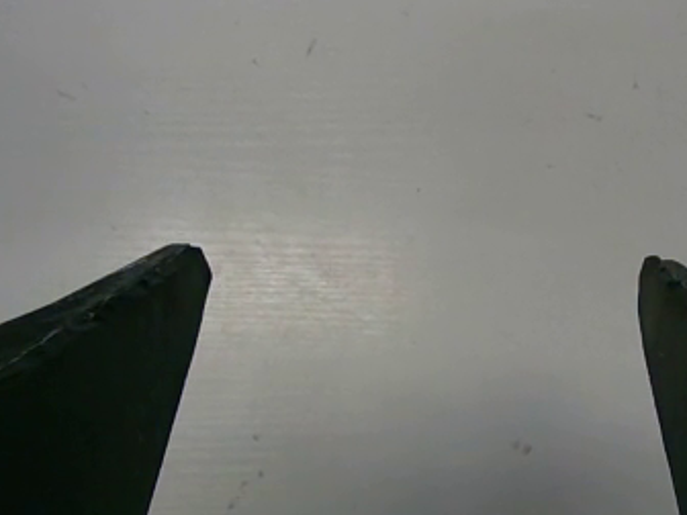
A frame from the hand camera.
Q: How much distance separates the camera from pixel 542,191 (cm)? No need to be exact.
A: 37 cm
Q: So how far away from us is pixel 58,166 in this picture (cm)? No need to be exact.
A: 39 cm
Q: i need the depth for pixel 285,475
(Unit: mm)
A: 366 mm
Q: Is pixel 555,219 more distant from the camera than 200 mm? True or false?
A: True
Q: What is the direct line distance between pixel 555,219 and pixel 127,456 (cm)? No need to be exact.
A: 28 cm
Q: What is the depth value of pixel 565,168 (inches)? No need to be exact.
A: 15 in
